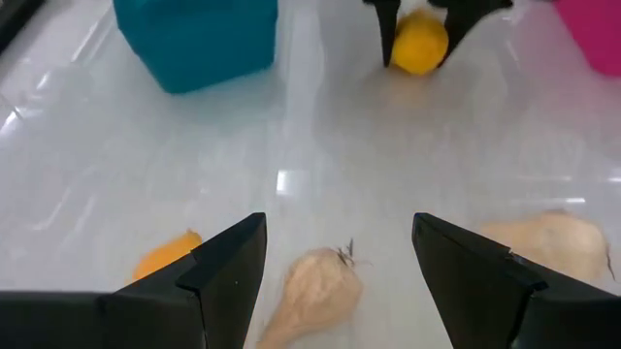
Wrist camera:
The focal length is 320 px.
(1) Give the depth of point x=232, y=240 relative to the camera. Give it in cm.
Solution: Approx. 8.2 centimeters
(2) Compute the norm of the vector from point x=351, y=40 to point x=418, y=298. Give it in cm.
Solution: Approx. 26.1 centimeters
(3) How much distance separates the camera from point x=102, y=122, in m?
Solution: Approx. 0.275 meters
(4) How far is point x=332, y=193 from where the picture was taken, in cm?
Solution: Approx. 24.0 centimeters
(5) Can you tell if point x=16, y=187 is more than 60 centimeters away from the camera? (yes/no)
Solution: No
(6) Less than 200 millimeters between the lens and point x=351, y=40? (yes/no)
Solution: No
